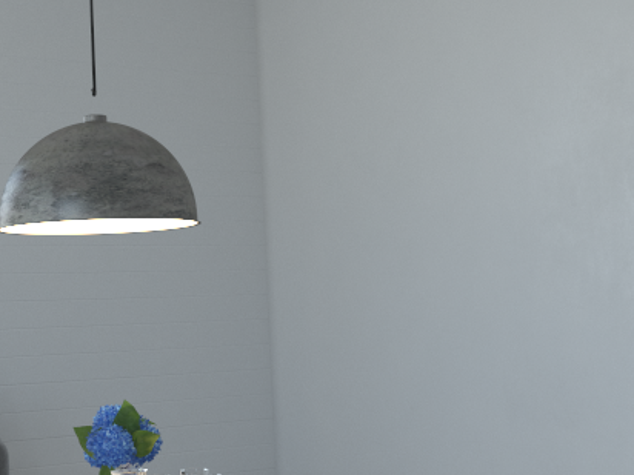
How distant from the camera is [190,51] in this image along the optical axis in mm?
8023

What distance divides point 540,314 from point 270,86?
248 cm

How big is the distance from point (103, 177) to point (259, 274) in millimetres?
4544

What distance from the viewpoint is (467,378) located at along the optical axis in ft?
22.7

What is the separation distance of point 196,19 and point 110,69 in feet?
2.28

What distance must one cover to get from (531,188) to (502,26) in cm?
81

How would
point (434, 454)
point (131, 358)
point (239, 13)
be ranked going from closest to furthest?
point (434, 454)
point (131, 358)
point (239, 13)

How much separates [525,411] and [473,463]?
45 centimetres

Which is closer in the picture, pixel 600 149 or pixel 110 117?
pixel 600 149

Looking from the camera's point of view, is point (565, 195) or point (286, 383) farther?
point (286, 383)

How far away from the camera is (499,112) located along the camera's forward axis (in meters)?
6.76

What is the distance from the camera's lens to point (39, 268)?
730cm

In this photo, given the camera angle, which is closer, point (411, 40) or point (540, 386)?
point (540, 386)

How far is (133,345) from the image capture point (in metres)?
7.63

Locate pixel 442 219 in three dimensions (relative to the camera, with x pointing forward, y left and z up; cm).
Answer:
(707, -63, 10)

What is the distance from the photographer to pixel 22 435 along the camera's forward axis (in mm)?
7161

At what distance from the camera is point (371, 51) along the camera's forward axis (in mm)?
7492

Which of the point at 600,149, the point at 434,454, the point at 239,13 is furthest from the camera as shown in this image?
the point at 239,13

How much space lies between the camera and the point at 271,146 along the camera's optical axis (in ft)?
26.9

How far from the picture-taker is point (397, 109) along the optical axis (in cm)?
733

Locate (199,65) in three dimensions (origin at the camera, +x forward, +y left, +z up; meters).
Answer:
(8.06, 0.70, 1.02)

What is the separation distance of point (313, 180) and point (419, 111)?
945mm

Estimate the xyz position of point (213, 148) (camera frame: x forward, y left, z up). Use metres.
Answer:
(8.08, 0.62, 0.53)
